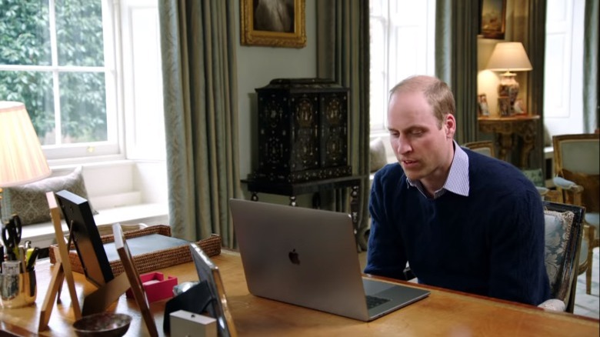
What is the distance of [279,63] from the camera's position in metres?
5.09

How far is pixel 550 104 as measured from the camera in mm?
8570

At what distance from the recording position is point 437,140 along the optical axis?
2.24 metres

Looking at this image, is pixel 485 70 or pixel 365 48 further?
pixel 485 70

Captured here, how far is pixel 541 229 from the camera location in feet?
7.23

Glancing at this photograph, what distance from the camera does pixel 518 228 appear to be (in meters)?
2.16

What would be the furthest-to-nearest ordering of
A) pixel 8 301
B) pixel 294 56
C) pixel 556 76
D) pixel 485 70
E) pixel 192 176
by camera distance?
pixel 556 76
pixel 485 70
pixel 294 56
pixel 192 176
pixel 8 301

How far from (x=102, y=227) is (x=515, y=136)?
5073 millimetres

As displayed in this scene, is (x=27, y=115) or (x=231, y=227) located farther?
(x=231, y=227)

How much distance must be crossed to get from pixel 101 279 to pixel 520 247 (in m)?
1.21

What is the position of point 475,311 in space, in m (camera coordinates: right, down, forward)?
(0.46, 0.38, 1.90)

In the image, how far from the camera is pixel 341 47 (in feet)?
17.4

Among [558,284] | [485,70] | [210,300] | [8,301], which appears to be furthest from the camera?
[485,70]

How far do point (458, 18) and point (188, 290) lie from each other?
17.2 ft

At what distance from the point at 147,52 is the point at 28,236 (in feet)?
5.01

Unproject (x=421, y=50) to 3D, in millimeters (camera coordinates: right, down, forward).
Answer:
(1102, -1074, 6621)

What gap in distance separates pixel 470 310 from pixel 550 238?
759mm

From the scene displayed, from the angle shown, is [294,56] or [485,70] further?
[485,70]

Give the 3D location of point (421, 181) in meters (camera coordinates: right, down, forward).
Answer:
(0.40, 0.04, 2.36)

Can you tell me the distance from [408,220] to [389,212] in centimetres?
9

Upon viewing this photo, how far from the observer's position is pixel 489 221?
2.21 metres

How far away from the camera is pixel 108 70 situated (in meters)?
4.79

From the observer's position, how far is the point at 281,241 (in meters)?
1.93
